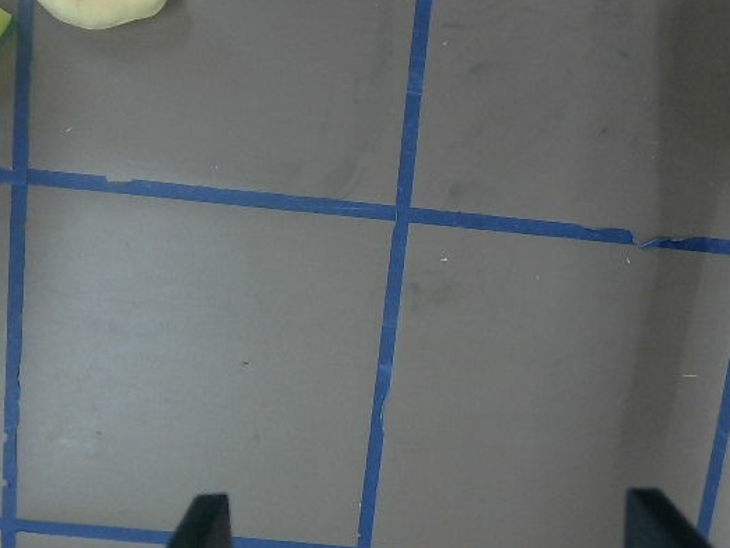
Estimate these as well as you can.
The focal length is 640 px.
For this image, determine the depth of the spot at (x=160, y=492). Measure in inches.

Estimated at 17.7 inches.

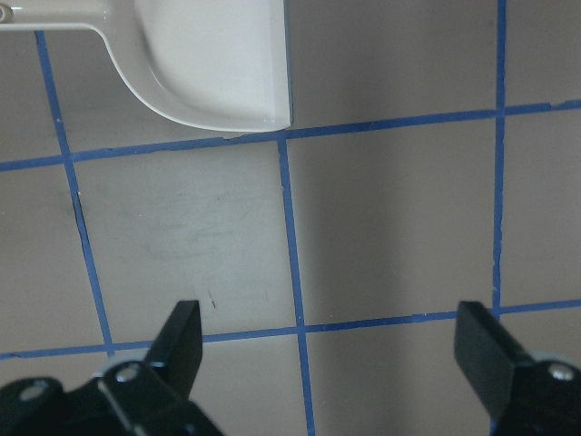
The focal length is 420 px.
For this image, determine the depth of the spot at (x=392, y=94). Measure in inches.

Estimated at 18.0 inches.

